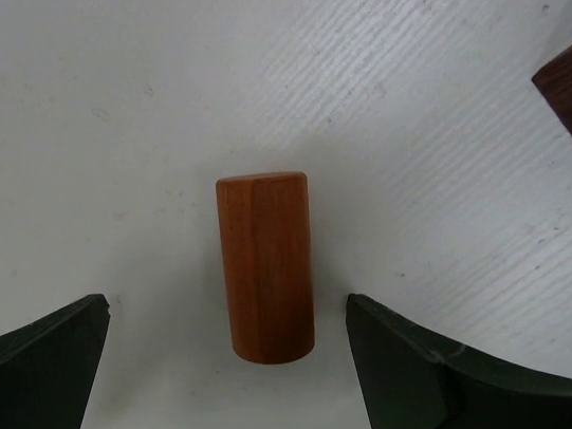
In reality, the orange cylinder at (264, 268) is 3 cm wide.
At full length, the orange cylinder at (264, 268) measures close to 6 cm.
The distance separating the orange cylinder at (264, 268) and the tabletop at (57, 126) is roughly 9 cm.
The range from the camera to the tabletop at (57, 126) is 15 cm.
